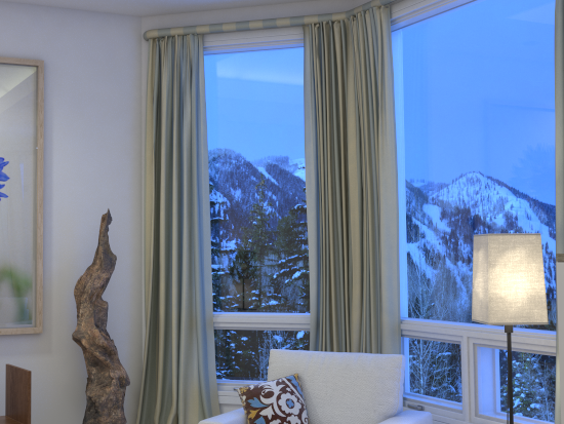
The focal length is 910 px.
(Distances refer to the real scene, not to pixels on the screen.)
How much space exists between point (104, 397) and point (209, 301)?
2.54 ft

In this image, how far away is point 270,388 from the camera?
12.9 ft

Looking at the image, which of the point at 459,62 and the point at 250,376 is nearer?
the point at 459,62

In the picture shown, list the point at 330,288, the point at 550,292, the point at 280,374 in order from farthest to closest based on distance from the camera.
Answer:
the point at 330,288
the point at 280,374
the point at 550,292

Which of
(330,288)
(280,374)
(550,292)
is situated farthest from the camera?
(330,288)

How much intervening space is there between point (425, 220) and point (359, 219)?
38cm

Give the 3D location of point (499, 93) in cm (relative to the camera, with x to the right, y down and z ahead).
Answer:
(94, -51, 400)

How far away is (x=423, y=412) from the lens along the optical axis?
399 cm

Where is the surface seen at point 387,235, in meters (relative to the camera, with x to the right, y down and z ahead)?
(0.51, 0.11, 4.48)

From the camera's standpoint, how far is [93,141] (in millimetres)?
4963

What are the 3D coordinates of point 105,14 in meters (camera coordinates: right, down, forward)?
(-0.99, -1.11, 5.03)

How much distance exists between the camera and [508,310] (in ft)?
10.7

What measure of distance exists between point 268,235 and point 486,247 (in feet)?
6.14

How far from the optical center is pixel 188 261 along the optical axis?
493 cm

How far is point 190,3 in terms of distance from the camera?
4.89 m

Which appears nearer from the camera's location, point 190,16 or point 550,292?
point 550,292

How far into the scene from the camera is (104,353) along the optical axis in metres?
4.67

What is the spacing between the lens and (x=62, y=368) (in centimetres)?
482

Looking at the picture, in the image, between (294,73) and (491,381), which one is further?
(294,73)

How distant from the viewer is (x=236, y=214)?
16.5 feet

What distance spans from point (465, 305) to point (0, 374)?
238 centimetres

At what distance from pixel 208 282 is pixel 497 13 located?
2.06 m

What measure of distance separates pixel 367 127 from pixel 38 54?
5.95 ft
